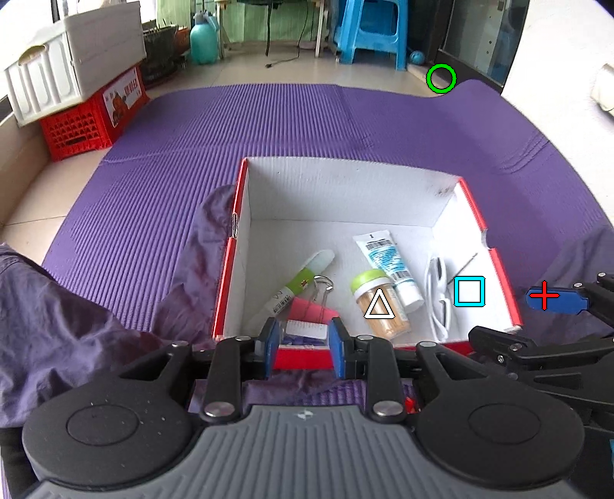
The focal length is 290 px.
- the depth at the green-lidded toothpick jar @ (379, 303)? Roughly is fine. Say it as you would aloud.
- twenty-nine centimetres
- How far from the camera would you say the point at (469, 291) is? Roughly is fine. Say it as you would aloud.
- thirty centimetres
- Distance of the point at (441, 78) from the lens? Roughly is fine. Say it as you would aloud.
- one hundred one centimetres
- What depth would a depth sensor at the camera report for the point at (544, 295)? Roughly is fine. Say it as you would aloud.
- fifteen centimetres
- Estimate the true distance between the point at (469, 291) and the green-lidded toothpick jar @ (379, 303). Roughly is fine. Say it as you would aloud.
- twelve centimetres
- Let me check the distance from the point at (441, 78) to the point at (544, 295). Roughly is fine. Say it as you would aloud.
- one hundred twenty-seven centimetres
